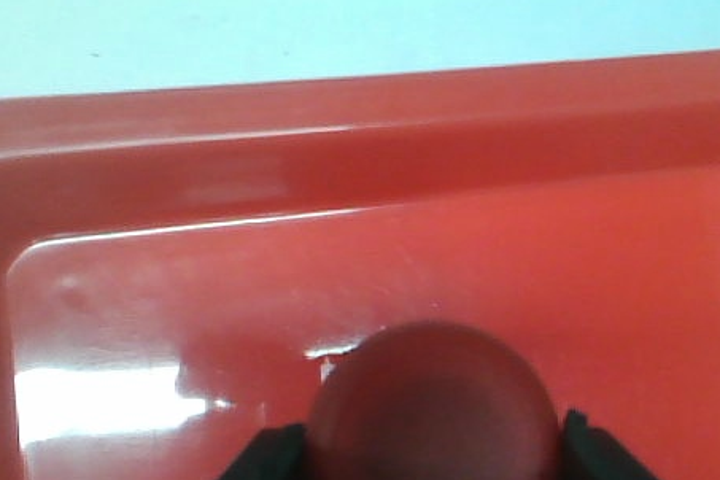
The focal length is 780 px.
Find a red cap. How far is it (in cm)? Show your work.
Position in the image: (433, 456)
Edges: (307, 453), (557, 453)
Apparent span = 557 - 307 = 250 px
Actual span ~ 3.7 cm
Depth = focal length * actual span / apparent span = 780 * 3.7 / 250 = 11.5 cm
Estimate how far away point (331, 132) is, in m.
0.179
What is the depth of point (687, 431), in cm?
22.0
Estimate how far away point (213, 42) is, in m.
0.206
